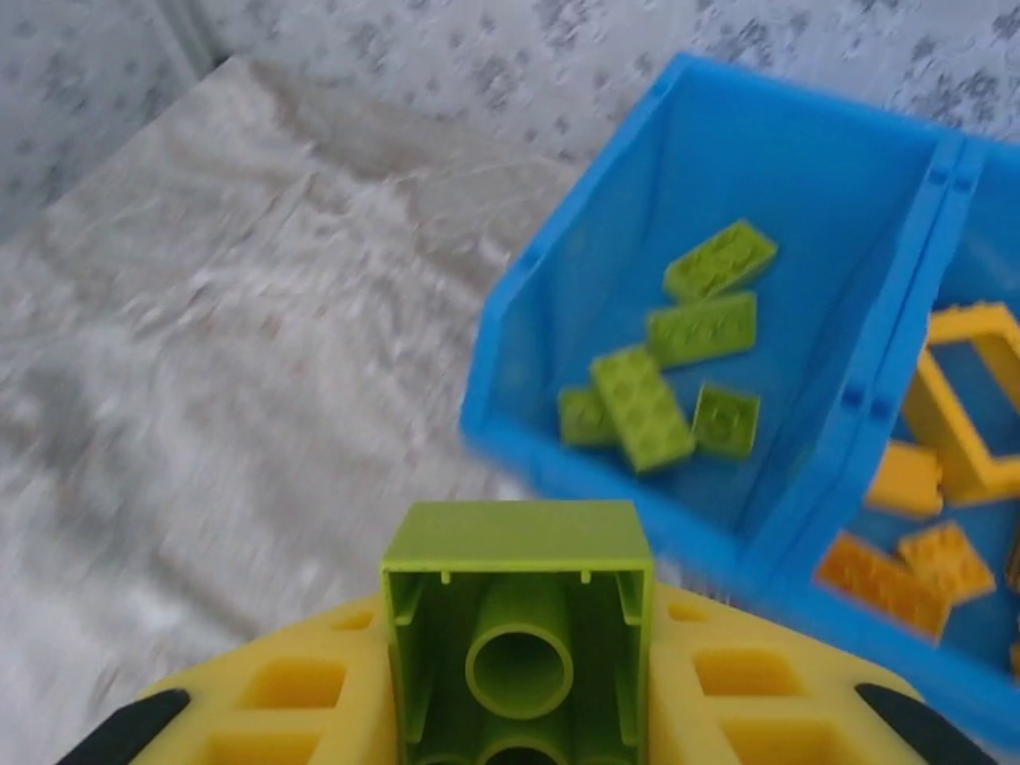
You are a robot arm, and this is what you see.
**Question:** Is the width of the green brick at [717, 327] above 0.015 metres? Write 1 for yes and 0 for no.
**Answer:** 1

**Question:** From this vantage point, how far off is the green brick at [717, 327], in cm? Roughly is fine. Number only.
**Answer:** 36

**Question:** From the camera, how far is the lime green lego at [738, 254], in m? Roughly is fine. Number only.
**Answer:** 0.39

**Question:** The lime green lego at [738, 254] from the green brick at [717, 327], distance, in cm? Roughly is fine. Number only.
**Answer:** 6

